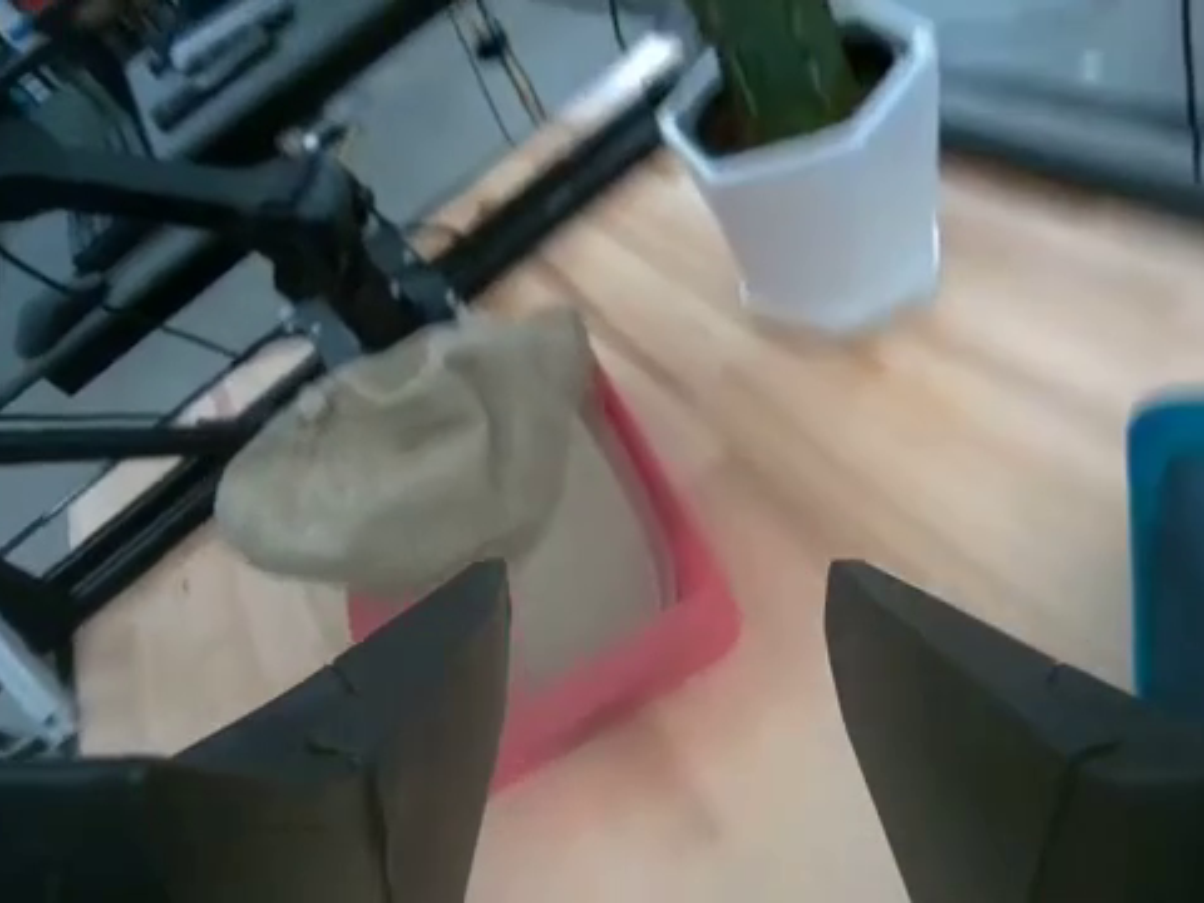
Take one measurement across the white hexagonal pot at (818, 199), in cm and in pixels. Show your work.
Actual size: about 11.9 cm
Edges: (715, 217), (936, 135)
Apparent size = sqrt((936 - 715)^2 + (217 - 135)^2) = 236 px
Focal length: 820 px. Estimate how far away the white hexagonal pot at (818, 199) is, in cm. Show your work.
Distance from the camera = focal length * actual size / apparent size = 820 * 11.9 / 236 = 41.3 cm
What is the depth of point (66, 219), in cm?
109.1
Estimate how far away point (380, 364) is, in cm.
38.9
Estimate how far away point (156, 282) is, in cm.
90.6
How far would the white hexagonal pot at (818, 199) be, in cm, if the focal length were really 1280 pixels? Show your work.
Distance from the camera = focal length * actual size / apparent size = 1280 * 11.9 / 236 = 64.5 cm
